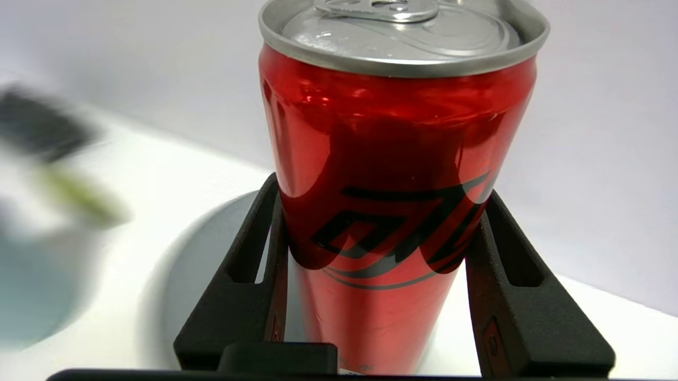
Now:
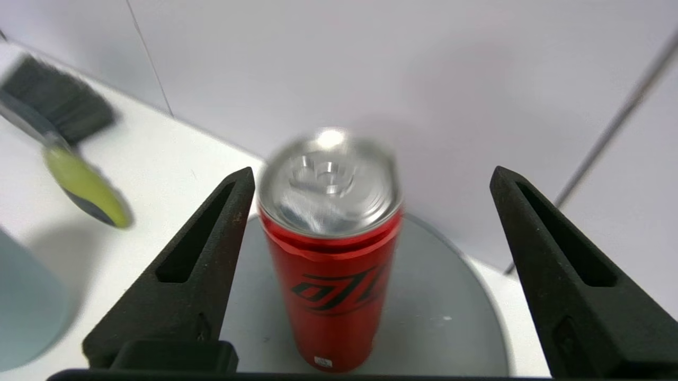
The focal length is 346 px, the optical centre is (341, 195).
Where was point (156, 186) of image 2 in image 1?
[139, 188]
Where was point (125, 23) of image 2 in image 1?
[98, 47]
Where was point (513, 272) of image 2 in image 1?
hidden
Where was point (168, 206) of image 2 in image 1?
[152, 204]
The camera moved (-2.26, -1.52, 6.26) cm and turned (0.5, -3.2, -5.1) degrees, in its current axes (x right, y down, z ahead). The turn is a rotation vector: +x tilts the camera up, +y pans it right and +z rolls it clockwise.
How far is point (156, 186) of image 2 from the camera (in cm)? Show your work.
Same point in image 1: (139, 188)
Lens distortion: small
With the camera's turn undone = (139, 188) rotated by (-0.5, 3.2, 5.1) degrees = (165, 175)
Disparity in y = 175 - 186 = -11 px
Pixels from centre = 175 - 195 = -20 px
Depth = (focal length * move down - pixels from centre * move ahead) / disparity = (346 * (-1.52) - (-20) * 6.26) / (-11) = (-525.92 - (-125.2)) / (-11) = -400.72 / (-11) = 36.4 cm
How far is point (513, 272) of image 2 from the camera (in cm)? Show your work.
Same point in image 1: hidden, so can't triangulate
Depth by eye ≈ 29.6 cm
